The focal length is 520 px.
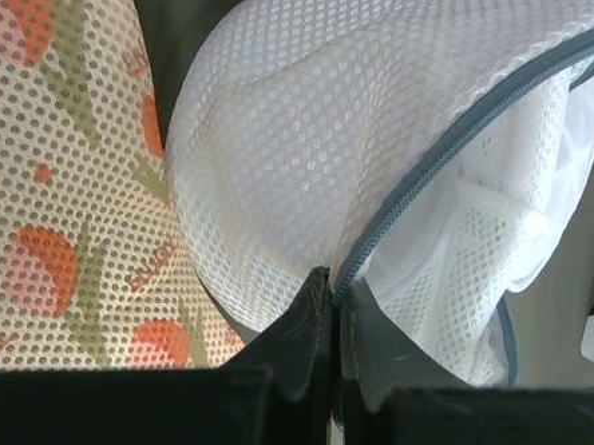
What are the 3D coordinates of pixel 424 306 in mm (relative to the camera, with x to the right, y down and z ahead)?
(45, 29, 180)

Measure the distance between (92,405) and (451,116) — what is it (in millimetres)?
107

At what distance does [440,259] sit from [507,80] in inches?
2.95

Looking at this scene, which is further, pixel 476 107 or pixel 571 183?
pixel 571 183

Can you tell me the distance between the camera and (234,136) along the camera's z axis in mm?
163

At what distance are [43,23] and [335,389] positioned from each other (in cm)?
11.7

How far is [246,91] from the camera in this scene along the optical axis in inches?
6.41

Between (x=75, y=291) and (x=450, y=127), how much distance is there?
0.120 meters

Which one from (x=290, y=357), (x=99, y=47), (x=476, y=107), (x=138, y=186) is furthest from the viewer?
(x=138, y=186)

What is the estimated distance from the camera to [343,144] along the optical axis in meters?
0.148

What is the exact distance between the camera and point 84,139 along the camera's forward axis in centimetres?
15.1

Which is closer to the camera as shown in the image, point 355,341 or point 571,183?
point 355,341

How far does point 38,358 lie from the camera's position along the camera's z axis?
0.159 meters

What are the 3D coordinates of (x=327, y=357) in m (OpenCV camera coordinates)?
(0.005, 0.023, 0.088)

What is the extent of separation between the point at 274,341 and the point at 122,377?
0.059 meters

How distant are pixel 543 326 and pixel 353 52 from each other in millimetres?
334

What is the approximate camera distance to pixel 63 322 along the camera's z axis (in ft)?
0.532

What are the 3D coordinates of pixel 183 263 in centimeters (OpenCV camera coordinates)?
(-4.0, 1.5, 19.1)

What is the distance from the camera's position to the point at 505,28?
129mm

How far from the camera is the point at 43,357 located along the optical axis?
0.160 metres

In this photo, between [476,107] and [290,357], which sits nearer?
[290,357]

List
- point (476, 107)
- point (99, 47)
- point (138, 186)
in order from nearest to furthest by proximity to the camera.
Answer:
point (476, 107) < point (99, 47) < point (138, 186)

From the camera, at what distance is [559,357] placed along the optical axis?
1.404 feet
